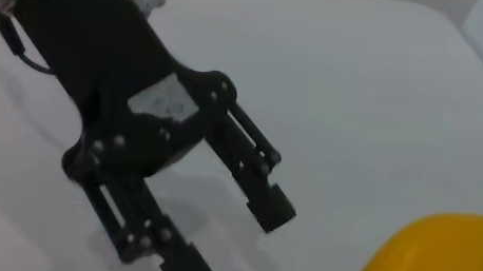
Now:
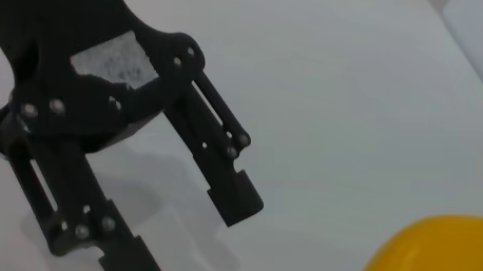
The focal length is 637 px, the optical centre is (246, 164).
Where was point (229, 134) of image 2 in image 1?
[262, 153]
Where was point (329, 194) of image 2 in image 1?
[359, 202]
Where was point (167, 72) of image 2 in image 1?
[205, 105]
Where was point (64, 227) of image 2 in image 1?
[131, 239]
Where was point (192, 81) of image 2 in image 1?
[227, 110]
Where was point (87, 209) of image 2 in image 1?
[147, 223]
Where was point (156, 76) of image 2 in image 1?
[197, 109]
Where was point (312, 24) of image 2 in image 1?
[336, 47]
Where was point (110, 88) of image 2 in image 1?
[160, 122]
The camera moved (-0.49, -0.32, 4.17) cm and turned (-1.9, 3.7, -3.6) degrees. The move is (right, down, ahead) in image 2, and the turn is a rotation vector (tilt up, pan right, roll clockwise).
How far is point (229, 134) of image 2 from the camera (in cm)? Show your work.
Match in image 1: (262, 153)
Lens distortion: small
Without the rotation = (262, 153) rotated by (1.9, -3.7, 3.6) degrees = (222, 132)
Shift in x = 222 - 229 = -7 px, too small to triangulate
Depth ≈ 26.1 cm
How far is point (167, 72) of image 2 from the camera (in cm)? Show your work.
Match in image 1: (205, 105)
Lens distortion: small
Without the rotation = (205, 105) rotated by (1.9, -3.7, 3.6) degrees = (168, 79)
Shift in y = 79 - 72 = 7 px, too small to triangulate
Depth ≈ 24.5 cm
